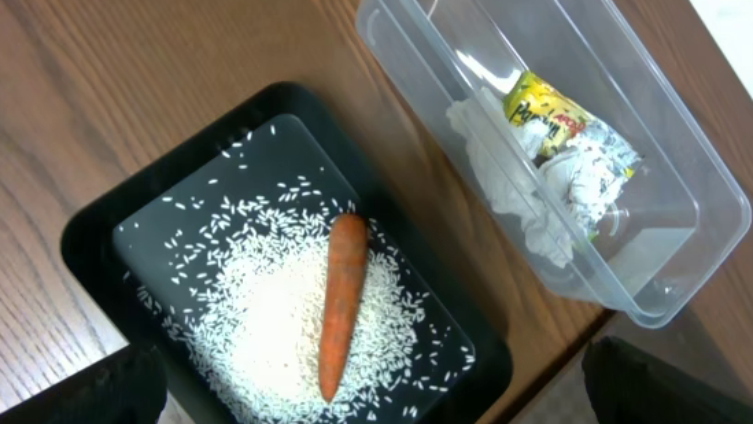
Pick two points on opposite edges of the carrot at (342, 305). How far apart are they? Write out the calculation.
Actual size ≈ 12.8 cm
Endpoints: (334, 396), (351, 214)
Size in the image = sqrt((351 - 334)^2 + (396 - 214)^2) = 183 px
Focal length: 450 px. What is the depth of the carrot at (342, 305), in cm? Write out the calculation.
Depth = focal length * actual size / size in the image = 450 * 12.8 / 183 = 31.5 cm
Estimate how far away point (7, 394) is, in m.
0.28
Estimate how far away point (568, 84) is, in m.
0.37
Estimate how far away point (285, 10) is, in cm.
35.0
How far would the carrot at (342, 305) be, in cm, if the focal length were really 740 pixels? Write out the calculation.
Depth = focal length * actual size / size in the image = 740 * 12.8 / 183 = 51.8 cm
